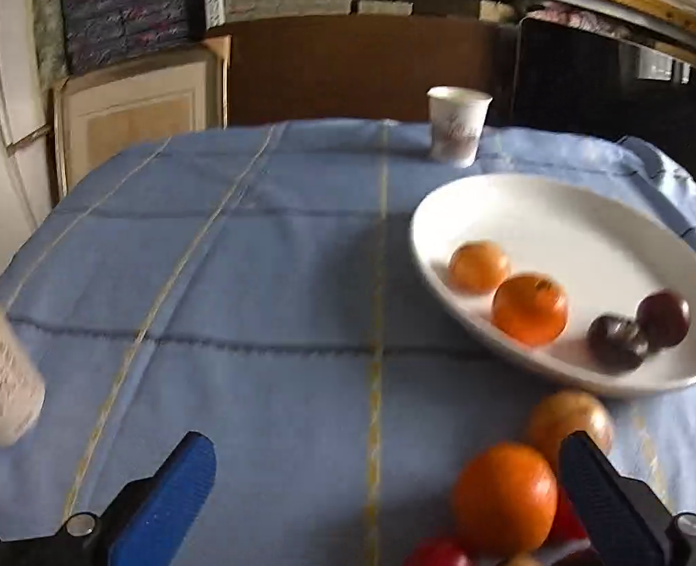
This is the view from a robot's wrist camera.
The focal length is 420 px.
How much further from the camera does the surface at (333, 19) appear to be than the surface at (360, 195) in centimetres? 66.9 cm
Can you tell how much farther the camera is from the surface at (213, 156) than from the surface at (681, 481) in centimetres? 34.5 cm
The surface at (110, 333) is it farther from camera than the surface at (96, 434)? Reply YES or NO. YES
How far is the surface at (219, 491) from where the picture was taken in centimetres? 17.7 cm
